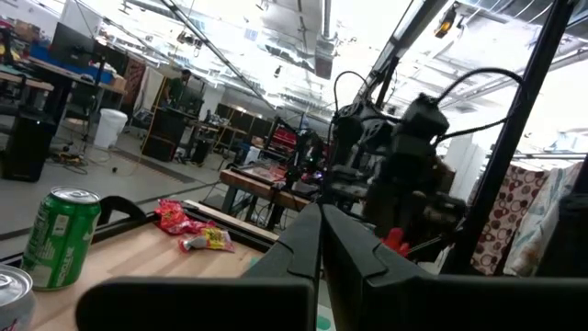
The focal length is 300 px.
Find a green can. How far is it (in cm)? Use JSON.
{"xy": [62, 236], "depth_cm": 36.1}
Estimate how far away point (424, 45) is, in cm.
365.5
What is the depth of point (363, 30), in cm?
406.9
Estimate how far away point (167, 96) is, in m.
5.378
